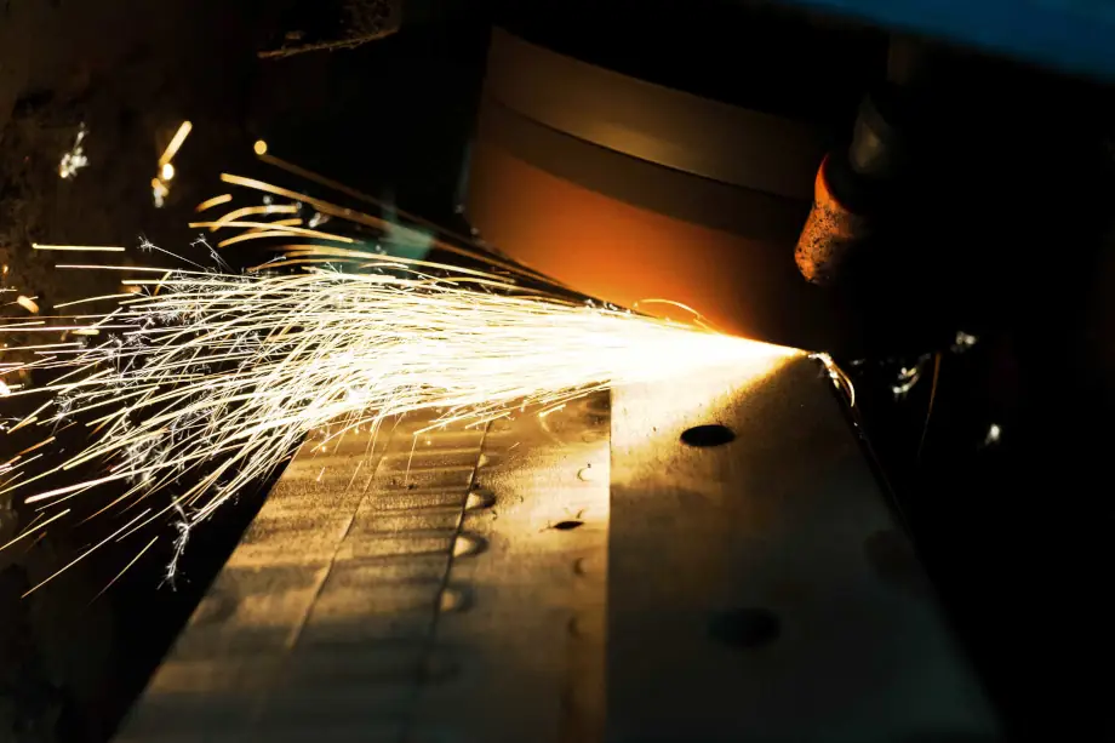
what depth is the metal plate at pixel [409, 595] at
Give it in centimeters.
53.3 cm.

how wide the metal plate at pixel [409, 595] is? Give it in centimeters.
12.5 cm.

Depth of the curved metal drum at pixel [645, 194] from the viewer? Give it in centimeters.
58.6 cm.

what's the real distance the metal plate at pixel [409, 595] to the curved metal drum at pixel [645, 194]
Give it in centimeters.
19.4 cm.

